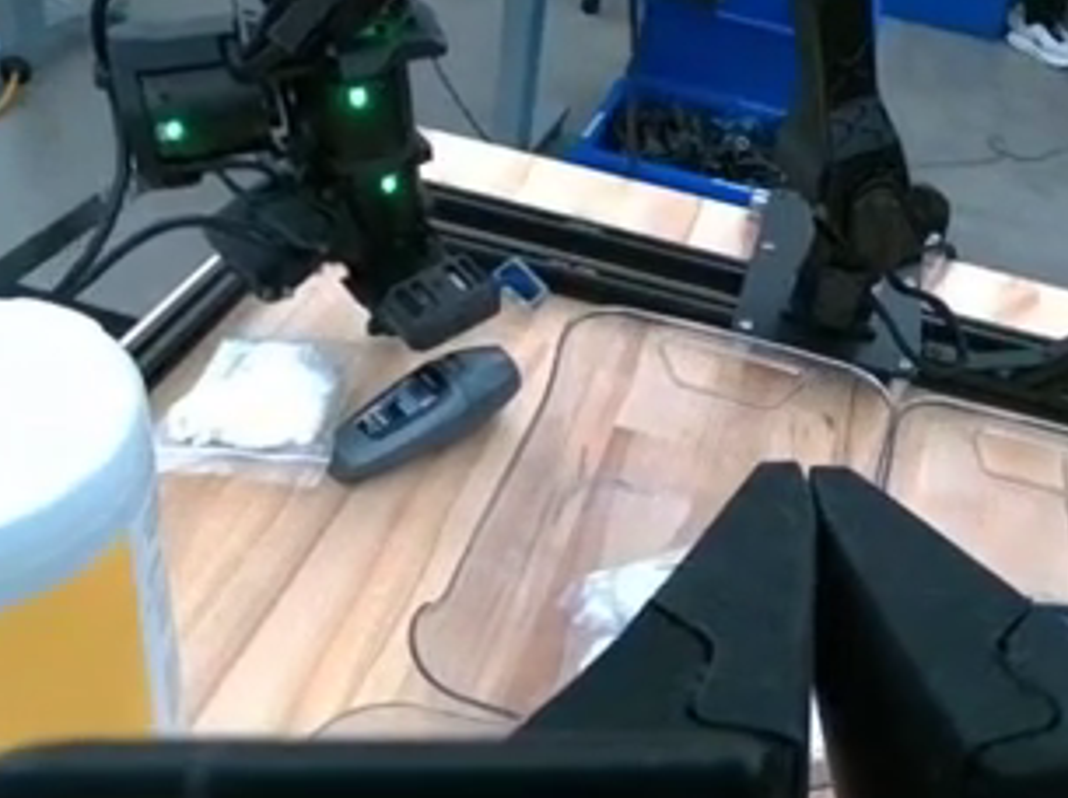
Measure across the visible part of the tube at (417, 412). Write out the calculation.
Real size ≈ 11.2 cm
Opposite edges: (331, 456), (513, 365)
Size in the image = √((513 − 331)² + (456 − 365)²) = 203 px
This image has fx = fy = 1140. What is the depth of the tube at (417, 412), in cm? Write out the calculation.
Depth = focal length × real size ÷ size in the image = 1140 × 11.2 ÷ 203 = 62.9 cm
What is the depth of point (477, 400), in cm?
63.0
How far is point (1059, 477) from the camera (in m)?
0.715
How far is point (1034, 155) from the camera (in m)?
3.362
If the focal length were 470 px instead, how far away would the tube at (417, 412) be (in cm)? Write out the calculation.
Depth = focal length × real size ÷ size in the image = 470 × 11.2 ÷ 203 = 25.9 cm
